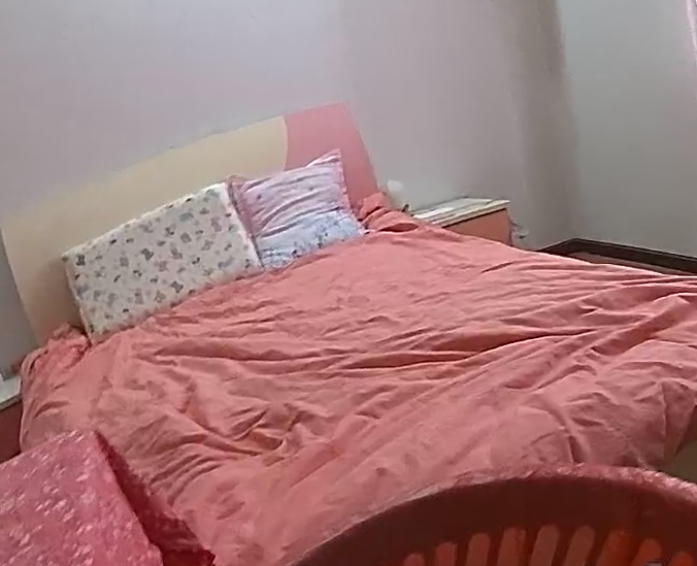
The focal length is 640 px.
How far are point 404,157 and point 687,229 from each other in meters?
1.321

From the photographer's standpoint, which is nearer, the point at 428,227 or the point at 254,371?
the point at 254,371

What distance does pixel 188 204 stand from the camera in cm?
234.3

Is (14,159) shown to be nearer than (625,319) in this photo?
No

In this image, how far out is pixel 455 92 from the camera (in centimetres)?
295.5

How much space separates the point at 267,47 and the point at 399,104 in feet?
2.186

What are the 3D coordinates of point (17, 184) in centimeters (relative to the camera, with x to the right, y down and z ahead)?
(-132.1, -45.4, 226.6)

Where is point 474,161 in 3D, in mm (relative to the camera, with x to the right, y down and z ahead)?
(592, -607, 3037)

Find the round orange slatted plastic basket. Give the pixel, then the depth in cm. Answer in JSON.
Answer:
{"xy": [585, 547], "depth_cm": 30.1}

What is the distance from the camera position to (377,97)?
2809 millimetres

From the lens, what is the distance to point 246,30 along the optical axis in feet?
8.352

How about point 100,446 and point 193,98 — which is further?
point 193,98

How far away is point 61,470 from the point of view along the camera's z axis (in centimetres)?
47.9

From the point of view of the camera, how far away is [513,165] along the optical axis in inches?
123.33

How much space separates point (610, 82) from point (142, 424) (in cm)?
255.8

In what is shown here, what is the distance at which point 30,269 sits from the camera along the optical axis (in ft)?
7.332

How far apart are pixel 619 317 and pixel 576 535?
0.895m

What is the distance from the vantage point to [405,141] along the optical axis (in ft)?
9.488
